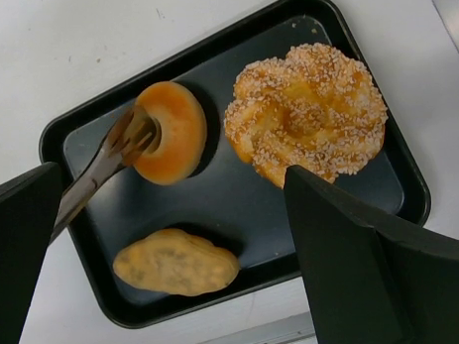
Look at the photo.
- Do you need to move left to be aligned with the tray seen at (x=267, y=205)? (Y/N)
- N
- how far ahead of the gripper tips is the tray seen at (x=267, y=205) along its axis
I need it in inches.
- about 4.1 in
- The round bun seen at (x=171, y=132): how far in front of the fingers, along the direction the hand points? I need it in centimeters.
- about 14.9 cm
